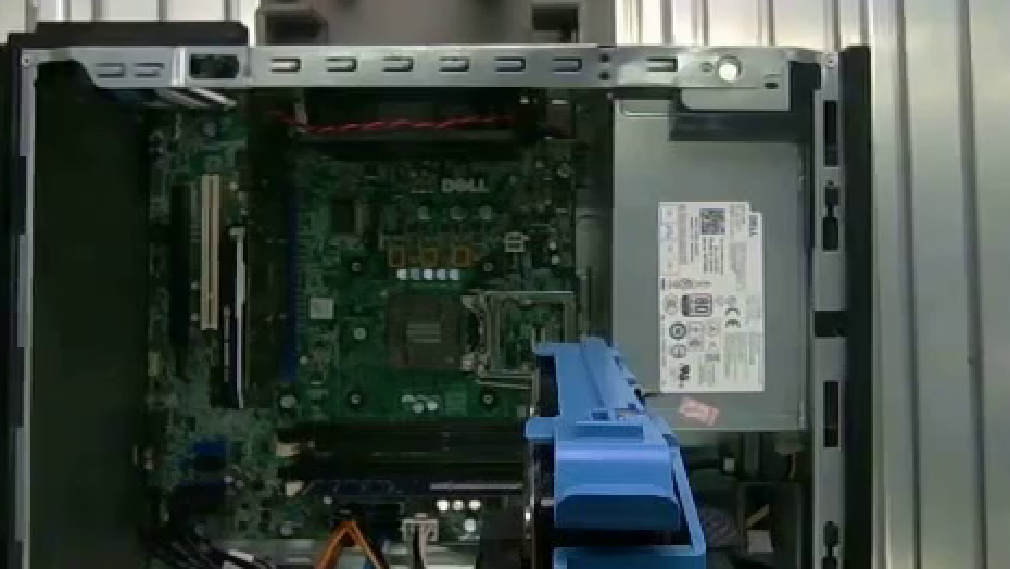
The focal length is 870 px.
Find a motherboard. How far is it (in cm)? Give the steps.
Pixel: (359, 289)
Edges: (150, 321), (578, 327)
Size in pixels = sqrt((578 - 150)**2 + (327 - 321)**2) = 428 px
Real size ~ 24.2 cm
Distance from the camera = focal length * real size / size in pixels = 870 * 24.2 / 428 = 49.2 cm
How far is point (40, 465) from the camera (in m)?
0.345
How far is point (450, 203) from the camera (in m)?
0.490
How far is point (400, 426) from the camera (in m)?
0.485
